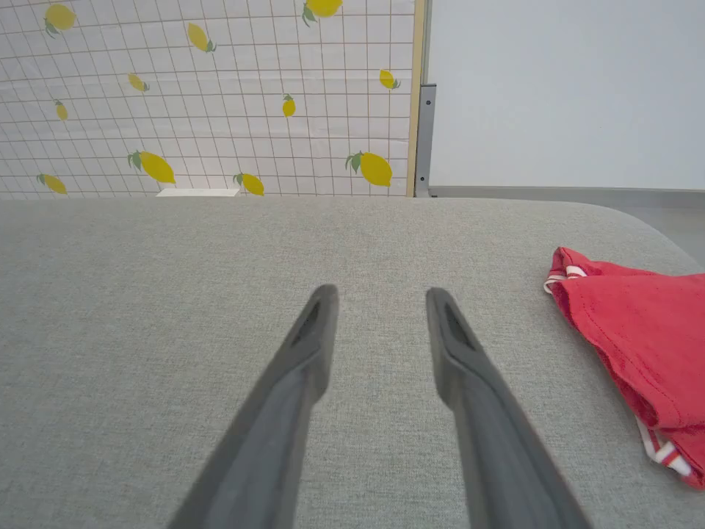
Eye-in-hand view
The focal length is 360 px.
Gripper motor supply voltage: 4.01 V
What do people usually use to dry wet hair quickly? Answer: A hair dryer
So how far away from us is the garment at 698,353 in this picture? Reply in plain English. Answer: In this image, the depth of the garment at 698,353 is roughly 21.5 cm.
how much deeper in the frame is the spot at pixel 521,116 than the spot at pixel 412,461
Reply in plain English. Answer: The spot at pixel 521,116 sits deeper in the scene than the spot at pixel 412,461, by 79.9 cm.
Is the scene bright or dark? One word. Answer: Bright
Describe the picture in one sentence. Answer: Two gray gripper fingers reach over a gray fabric-like surface with a folded red cloth item on the right and a lemon-patterned panel behind.
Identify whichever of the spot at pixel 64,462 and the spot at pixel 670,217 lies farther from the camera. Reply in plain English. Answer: Looking at the spot at pixel 64,462 and the spot at pixel 670,217, the one further back is the spot at pixel 670,217.
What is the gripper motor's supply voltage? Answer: 4.01 V
